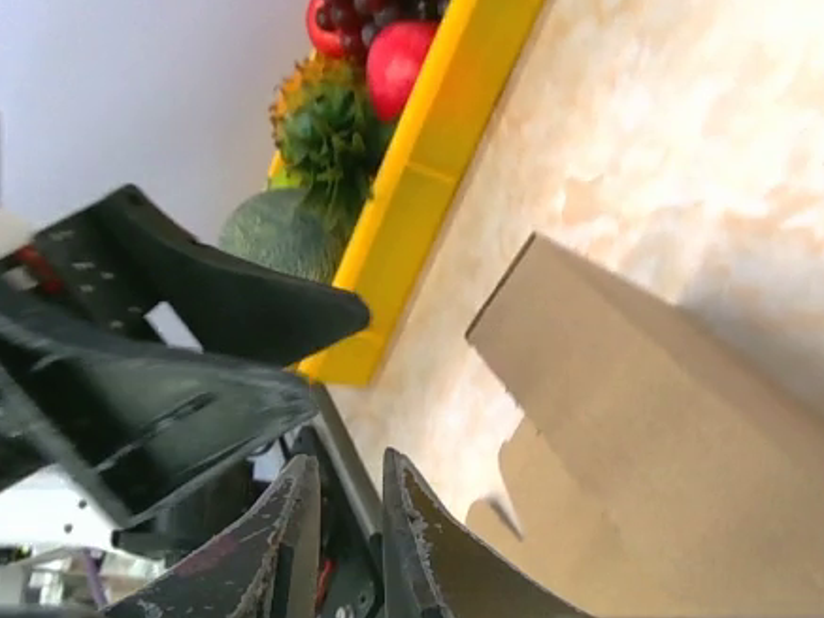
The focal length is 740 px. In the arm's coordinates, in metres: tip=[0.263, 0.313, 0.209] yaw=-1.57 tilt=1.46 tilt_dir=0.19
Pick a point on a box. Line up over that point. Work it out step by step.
Box: at (672, 439)
Going straight down, the gripper lands at: (675, 534)
Error right in the image: about 0.004 m
Error up in the image: about 0.026 m
Image right, in the arm's axes = (cos(yaw), sin(yaw)) = (cos(-1.57), sin(-1.57)) = (0.001, -1.000)
Image up, in the arm's axes = (-sin(yaw), cos(yaw)) = (1.000, 0.001)
Move = error right * image right + error up * image up = 0.004 * (0.001, -1.000) + 0.026 * (1.000, 0.001) = (0.026, -0.004) m
New position = tip + move = (0.263, 0.313) + (0.026, -0.004) = (0.289, 0.309) m
Length of the move = sqrt(0.026^2 + (-0.004)^2) = 0.026 m
Lined up before the move (within 0.02 m)? 0.026 >= 0.02, so no
